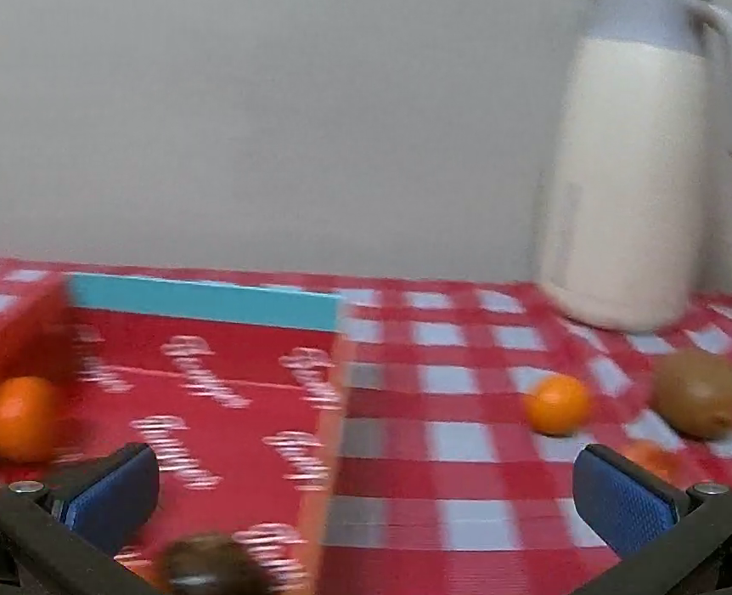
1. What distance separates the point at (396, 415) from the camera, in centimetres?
32.8 centimetres
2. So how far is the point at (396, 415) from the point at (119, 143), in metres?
0.358 metres
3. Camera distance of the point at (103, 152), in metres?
0.520 metres
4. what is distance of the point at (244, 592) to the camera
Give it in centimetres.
17.5 centimetres
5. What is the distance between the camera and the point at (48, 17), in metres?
0.474 metres
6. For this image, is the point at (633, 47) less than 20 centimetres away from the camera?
No
